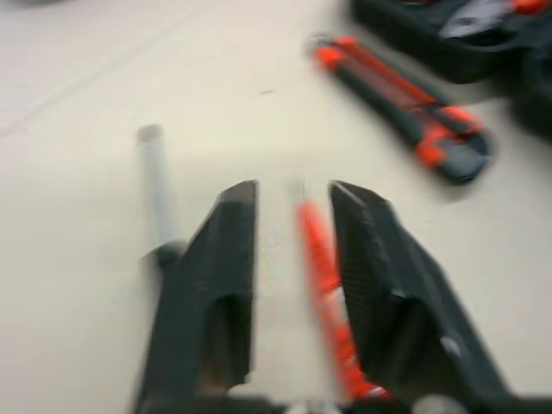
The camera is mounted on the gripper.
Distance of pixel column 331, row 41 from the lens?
28.3 centimeters.
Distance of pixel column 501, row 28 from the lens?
22.9 centimeters.
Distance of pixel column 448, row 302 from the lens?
6.2 centimeters.
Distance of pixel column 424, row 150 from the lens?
20.6 centimeters.
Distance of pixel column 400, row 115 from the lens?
22.0 centimeters.
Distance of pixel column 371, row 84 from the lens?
24.1 centimeters.
